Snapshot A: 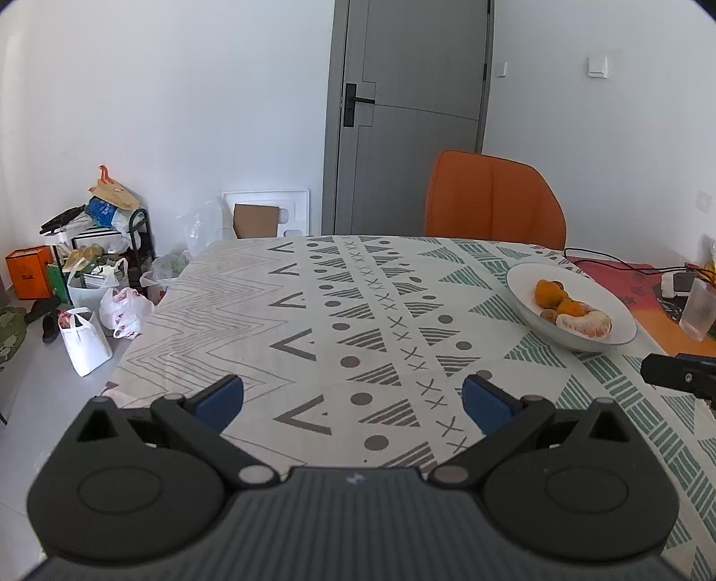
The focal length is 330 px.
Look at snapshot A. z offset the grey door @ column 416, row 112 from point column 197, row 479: 1.47 m
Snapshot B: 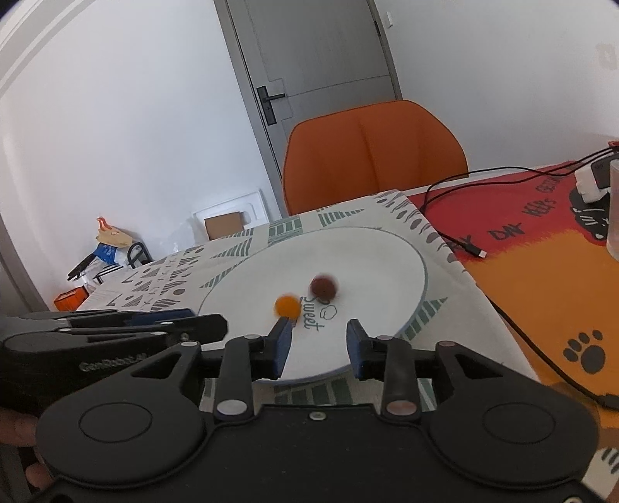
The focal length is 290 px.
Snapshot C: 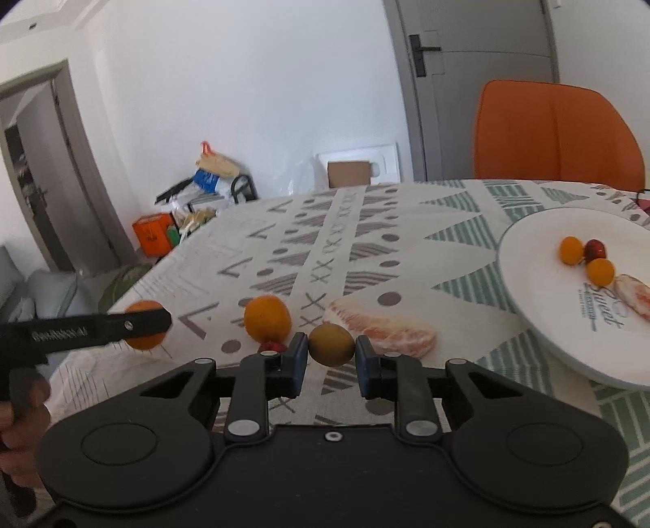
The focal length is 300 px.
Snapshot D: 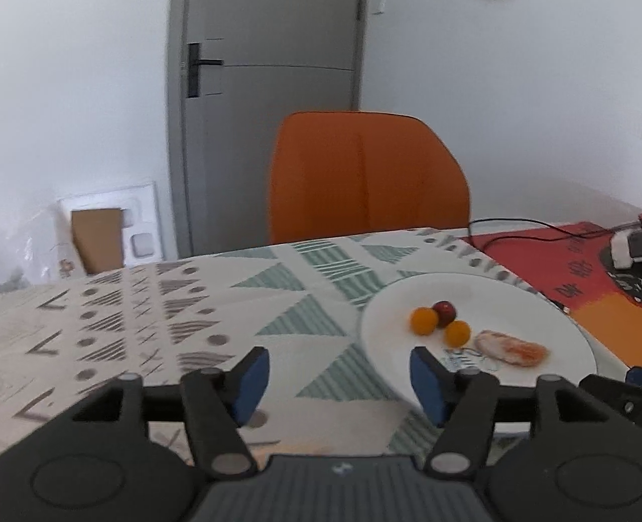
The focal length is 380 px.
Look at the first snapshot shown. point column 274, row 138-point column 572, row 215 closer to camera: Point column 572, row 215
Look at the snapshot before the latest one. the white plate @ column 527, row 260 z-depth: 0.20 m
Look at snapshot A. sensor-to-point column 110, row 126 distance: 1.25 m
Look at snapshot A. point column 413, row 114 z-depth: 1.53 m
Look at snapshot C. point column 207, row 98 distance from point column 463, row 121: 1.50 m
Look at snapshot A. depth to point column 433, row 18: 1.25 m
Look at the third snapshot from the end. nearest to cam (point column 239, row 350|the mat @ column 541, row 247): Point column 239, row 350
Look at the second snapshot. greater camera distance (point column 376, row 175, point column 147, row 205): Point column 147, row 205
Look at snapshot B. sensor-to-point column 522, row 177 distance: 0.42 m
